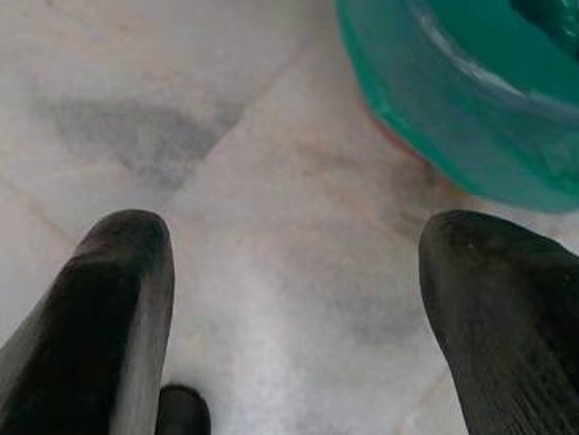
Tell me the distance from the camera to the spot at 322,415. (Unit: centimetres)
64.5 cm

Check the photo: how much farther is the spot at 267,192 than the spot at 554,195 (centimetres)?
17.0 cm

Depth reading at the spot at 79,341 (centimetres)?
6.0 cm

